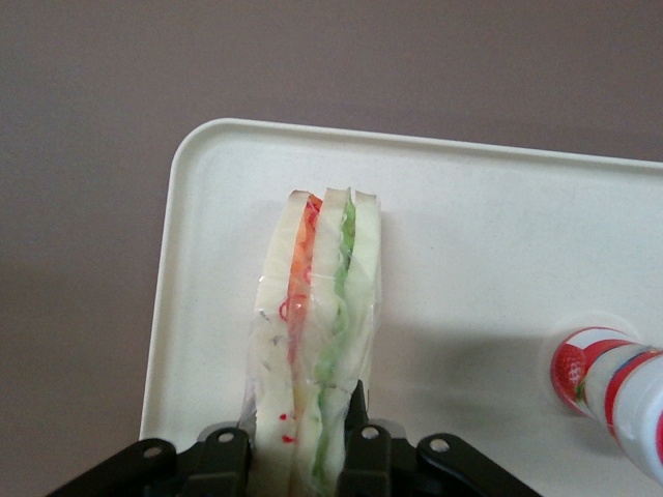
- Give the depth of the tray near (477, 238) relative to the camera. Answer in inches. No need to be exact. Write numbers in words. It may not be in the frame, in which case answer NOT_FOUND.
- Nine inches
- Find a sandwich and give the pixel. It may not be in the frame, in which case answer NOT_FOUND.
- (300, 462)
